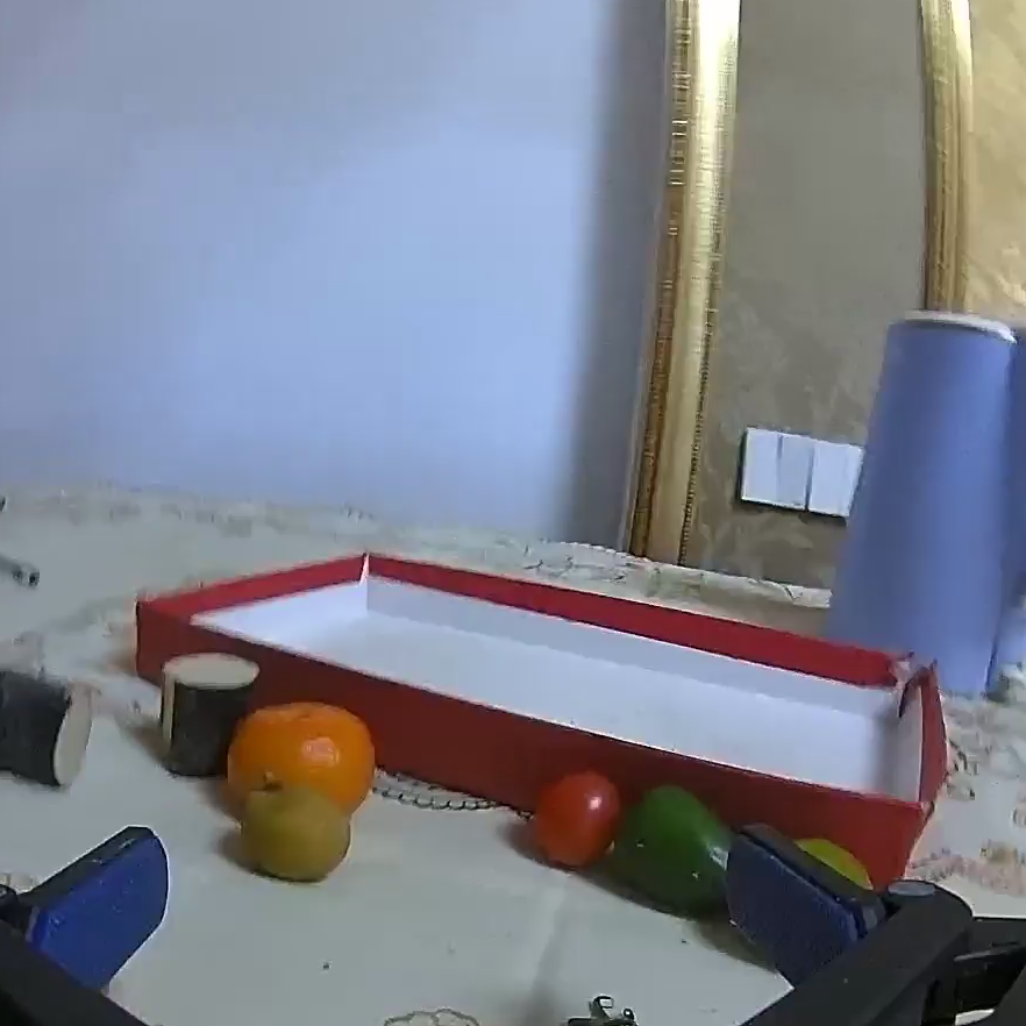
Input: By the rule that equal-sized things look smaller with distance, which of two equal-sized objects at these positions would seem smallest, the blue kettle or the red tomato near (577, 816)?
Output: The blue kettle.
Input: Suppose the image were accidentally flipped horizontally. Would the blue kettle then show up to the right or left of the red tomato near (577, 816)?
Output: Left.
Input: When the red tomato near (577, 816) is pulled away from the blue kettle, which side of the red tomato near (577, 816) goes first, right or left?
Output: Left.
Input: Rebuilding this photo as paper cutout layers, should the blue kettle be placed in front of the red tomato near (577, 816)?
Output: No.
